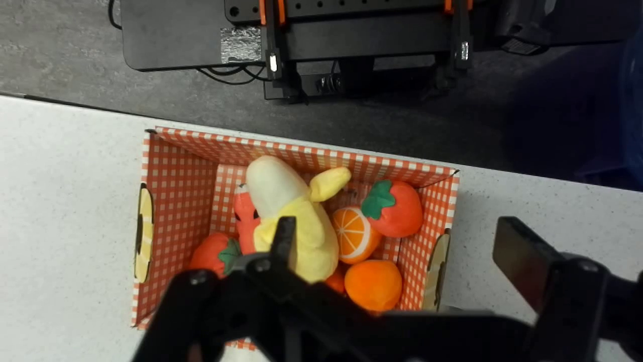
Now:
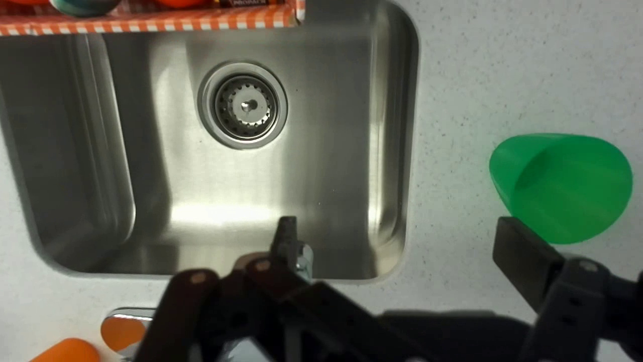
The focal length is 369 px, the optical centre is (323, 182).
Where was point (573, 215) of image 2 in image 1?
out of view
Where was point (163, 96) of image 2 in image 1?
hidden
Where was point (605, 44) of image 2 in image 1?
out of view
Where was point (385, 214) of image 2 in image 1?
out of view
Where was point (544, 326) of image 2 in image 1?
on the gripper
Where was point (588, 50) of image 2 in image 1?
out of view
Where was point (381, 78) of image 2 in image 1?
hidden
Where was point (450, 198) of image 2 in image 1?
out of view
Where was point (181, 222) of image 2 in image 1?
out of view
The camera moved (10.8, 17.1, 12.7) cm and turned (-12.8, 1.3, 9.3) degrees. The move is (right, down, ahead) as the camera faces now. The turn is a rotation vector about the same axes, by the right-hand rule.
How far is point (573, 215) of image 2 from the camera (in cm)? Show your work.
Match in image 1: out of view, so can't triangulate
Depth by eye ≈ 28.4 cm
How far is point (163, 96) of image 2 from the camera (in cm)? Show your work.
Match in image 1: hidden, so can't triangulate
Depth by eye ≈ 48.1 cm
